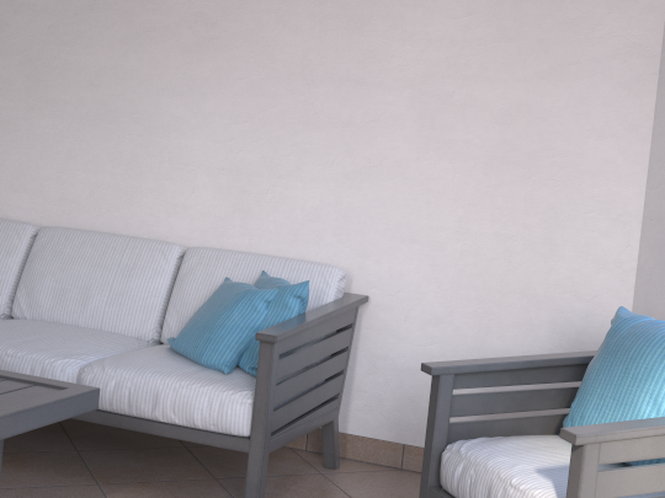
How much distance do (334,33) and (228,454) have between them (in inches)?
65.6

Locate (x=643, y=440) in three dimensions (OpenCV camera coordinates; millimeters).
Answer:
(745, 462, 2582)

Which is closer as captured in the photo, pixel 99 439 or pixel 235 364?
pixel 235 364

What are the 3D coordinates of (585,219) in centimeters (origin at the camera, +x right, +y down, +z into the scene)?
(92, -11, 390)

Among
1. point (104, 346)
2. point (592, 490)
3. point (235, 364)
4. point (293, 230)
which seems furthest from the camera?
point (293, 230)

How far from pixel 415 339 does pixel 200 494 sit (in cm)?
99

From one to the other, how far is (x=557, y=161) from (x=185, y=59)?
5.22 feet

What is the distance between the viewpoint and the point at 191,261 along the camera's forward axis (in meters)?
4.29

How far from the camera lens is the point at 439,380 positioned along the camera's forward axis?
10.4 ft

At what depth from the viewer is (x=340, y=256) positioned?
14.0ft

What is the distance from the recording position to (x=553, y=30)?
392 cm

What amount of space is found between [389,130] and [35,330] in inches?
59.1

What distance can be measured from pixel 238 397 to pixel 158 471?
1.93ft

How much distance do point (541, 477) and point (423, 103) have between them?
1747mm

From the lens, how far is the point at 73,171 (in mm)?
4725

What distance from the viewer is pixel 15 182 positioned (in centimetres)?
484

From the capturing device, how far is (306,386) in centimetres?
379

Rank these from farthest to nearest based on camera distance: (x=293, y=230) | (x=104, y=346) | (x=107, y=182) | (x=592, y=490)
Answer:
1. (x=107, y=182)
2. (x=293, y=230)
3. (x=104, y=346)
4. (x=592, y=490)

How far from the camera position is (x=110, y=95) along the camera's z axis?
4640 millimetres

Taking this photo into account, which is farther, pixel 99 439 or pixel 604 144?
pixel 99 439

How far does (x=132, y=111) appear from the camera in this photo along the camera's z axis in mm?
4604

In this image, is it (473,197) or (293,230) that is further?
(293,230)

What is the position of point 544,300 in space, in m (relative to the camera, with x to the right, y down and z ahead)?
(0.78, 0.19, 3.97)
